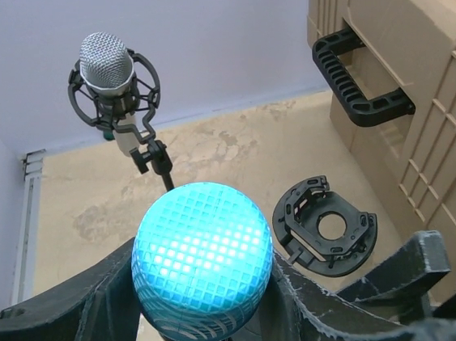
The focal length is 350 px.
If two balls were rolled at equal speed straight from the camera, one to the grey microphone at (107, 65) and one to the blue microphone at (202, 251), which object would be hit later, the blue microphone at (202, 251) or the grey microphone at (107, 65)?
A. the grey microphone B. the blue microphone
A. the grey microphone

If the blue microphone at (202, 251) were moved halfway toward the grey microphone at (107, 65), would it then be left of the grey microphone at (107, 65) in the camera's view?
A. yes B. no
B. no

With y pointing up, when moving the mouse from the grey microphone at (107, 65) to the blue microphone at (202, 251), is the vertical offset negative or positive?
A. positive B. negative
B. negative

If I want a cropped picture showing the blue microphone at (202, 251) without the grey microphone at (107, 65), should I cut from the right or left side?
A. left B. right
A. left

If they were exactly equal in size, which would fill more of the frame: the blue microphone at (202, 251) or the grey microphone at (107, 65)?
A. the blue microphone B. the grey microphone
A. the blue microphone

